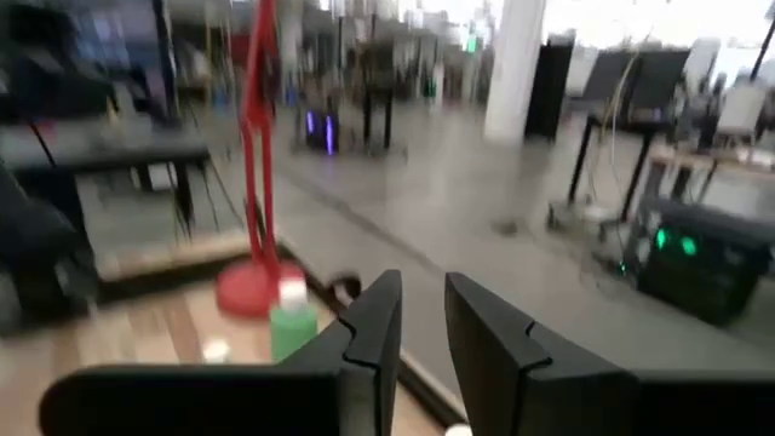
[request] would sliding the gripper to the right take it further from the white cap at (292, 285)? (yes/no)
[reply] Yes.
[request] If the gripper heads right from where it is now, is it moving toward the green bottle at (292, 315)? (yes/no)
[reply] No.
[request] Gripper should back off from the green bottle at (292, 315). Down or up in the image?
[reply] Up.
